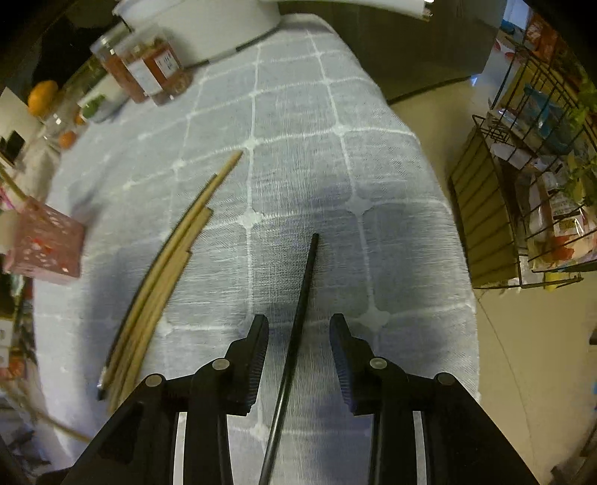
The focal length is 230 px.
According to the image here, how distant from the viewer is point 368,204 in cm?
13.9

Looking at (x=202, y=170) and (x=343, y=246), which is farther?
(x=202, y=170)

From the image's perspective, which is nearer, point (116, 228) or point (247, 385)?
point (247, 385)

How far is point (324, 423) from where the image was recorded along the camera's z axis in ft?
0.37

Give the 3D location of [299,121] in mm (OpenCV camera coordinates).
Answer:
(0, -116, 163)

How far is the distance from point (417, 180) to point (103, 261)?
284 millimetres

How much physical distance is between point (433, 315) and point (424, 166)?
0.350 feet

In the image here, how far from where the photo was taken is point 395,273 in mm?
127

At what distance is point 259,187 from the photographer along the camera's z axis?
154mm

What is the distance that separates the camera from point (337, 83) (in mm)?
167

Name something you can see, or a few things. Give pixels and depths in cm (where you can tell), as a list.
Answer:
- wire rack (522, 187)
- black chopstick (303, 287): 13.4 cm

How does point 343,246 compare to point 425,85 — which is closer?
point 343,246

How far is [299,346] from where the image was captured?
0.414 feet

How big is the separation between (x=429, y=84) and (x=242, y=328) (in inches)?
33.66

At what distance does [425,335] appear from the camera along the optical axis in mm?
115

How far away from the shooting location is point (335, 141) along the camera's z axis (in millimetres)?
154

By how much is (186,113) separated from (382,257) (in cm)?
24.5

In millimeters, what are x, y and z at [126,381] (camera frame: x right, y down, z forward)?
(-146, 100, 133)
